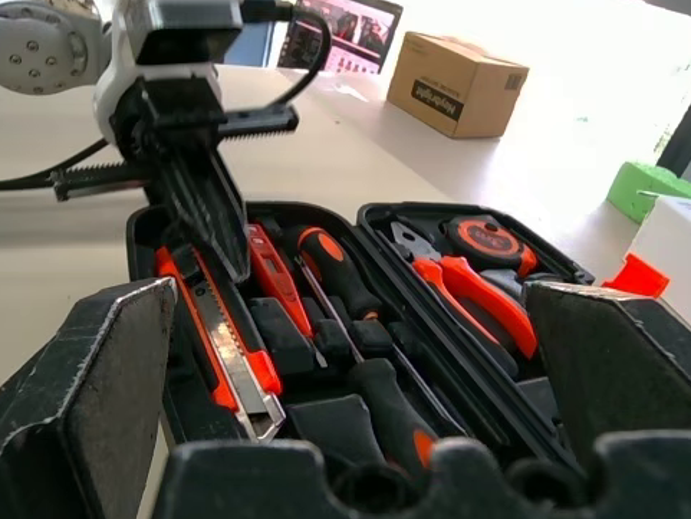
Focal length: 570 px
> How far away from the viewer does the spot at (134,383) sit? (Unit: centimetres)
I'd say 7.6 cm.
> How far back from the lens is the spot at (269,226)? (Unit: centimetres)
Roughly 34.5 cm.
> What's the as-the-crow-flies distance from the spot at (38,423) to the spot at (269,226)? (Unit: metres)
That's roughly 0.293 m.
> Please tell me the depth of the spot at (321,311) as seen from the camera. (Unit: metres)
Its depth is about 0.304 m.
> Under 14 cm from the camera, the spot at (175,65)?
No
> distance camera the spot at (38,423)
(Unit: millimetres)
Somewhere near 55 mm.
